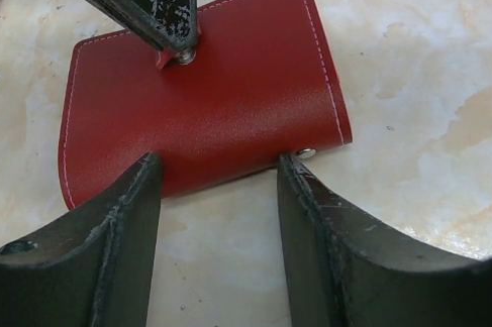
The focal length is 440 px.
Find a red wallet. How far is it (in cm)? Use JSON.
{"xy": [237, 108], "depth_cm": 14.8}
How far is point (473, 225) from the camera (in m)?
0.129
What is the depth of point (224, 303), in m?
0.139
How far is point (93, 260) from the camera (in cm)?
6.8
